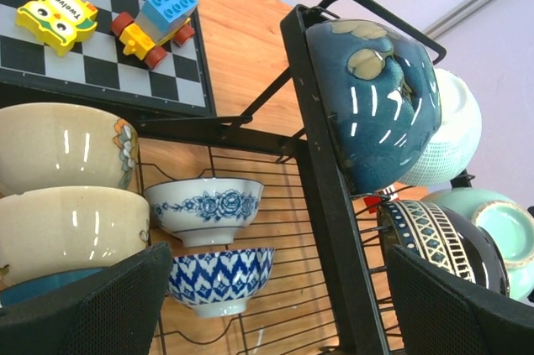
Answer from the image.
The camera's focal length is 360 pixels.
measured fingertip distance to the blue-banded bowl at pixel (218,279): 16.9 cm.
the pale mint green bowl at pixel (493,211) separation from fingertips: 20.7 cm.
depth of the yellow toy block at pixel (60,20): 36.1 cm.
lateral move to align with the yellow toy block at pixel (60,20): 22.4 cm left.
